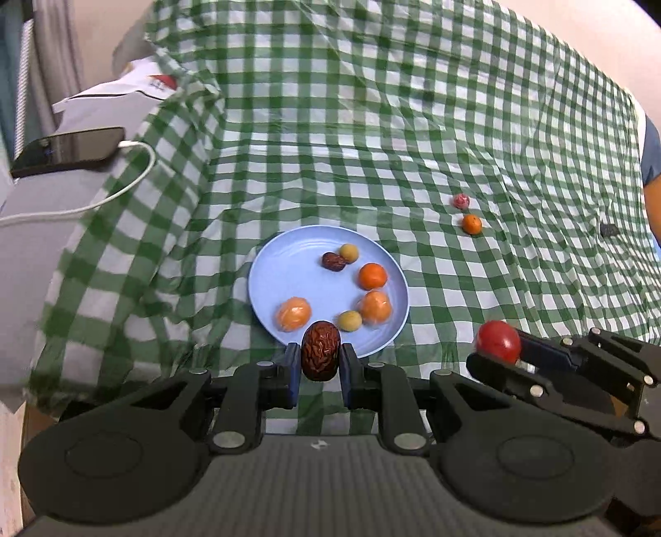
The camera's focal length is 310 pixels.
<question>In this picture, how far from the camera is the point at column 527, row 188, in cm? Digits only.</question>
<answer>64</answer>
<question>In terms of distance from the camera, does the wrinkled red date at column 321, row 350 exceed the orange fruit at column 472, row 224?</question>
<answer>no</answer>
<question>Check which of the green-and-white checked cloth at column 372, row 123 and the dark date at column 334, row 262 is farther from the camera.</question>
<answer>green-and-white checked cloth</answer>
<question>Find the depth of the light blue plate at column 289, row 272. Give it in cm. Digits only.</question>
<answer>40</answer>
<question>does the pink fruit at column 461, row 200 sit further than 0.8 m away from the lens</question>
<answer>no</answer>
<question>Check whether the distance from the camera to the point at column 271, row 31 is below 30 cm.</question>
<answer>no</answer>
